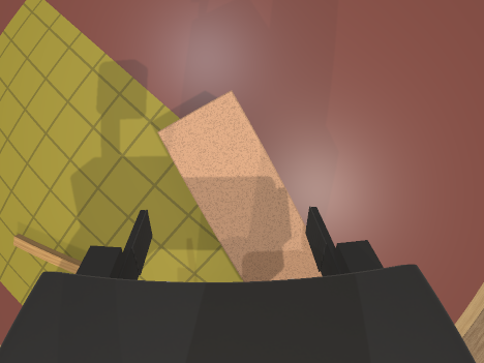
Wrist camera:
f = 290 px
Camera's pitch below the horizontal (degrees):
83
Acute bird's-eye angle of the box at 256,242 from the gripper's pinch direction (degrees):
62
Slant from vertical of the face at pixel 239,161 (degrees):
90
